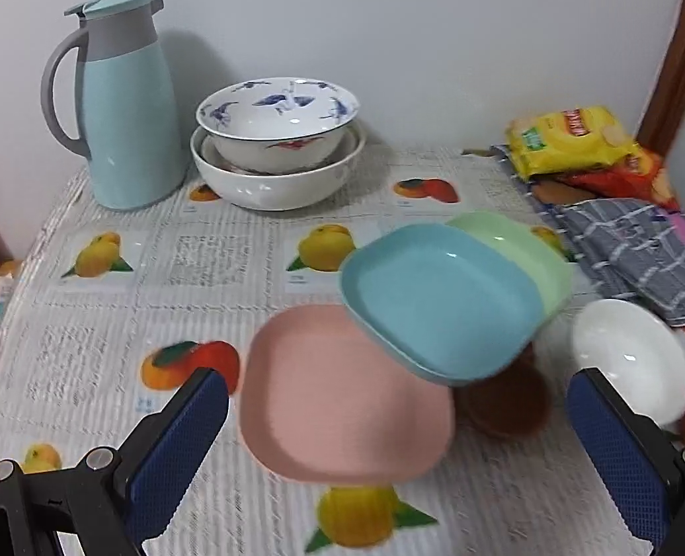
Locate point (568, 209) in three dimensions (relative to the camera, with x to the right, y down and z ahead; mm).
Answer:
(259, -77, 411)

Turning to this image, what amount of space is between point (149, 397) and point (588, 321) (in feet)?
1.167

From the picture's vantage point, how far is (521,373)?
11.16 inches

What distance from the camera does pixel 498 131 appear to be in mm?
585

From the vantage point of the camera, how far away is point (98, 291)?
0.343m

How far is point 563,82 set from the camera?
1.733 ft

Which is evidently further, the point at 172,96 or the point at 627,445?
the point at 172,96

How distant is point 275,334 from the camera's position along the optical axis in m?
0.309

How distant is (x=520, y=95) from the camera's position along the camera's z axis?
0.542 metres

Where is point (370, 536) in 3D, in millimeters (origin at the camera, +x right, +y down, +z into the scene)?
(12, 166, 222)

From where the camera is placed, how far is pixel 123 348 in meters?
0.306

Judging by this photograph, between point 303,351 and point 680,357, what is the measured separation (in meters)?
0.318

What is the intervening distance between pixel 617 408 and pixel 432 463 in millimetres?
177

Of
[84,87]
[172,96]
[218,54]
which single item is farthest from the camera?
[218,54]

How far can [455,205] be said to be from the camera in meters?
0.469

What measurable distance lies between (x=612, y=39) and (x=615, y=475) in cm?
69.9

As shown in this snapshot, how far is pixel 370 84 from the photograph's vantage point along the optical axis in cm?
51.4

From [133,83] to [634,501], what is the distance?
468mm

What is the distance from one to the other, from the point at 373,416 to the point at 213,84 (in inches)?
17.78

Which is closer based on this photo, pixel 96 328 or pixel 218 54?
pixel 96 328

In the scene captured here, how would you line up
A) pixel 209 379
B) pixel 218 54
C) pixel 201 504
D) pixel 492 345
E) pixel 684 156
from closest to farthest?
pixel 209 379
pixel 201 504
pixel 492 345
pixel 218 54
pixel 684 156

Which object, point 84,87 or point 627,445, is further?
point 84,87

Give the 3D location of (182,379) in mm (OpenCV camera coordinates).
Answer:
(-126, 79, 294)
